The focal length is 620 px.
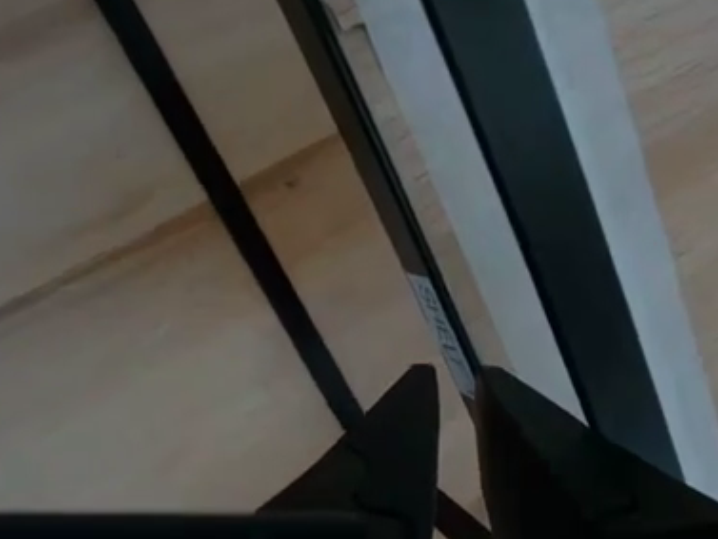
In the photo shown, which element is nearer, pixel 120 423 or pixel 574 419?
pixel 574 419

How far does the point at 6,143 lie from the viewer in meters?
0.208

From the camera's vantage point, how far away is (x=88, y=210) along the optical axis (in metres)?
0.220

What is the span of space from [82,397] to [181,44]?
130mm

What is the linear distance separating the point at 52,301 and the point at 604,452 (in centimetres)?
20.2

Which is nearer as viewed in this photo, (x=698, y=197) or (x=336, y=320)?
(x=336, y=320)

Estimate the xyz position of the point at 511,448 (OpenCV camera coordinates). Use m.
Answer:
(0.020, 0.023, 0.078)

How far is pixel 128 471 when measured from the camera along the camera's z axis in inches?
9.35

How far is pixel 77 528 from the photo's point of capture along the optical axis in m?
0.036

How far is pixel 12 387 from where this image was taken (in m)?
0.219

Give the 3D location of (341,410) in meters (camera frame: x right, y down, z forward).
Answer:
(-0.007, 0.061, 0.268)

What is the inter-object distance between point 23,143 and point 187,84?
0.057 metres

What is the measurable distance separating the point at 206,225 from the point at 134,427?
81mm

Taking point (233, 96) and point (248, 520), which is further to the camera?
point (233, 96)

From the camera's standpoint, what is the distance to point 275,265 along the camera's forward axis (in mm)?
248

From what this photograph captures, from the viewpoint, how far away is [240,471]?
0.255 m

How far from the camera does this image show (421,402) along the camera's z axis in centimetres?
8.6

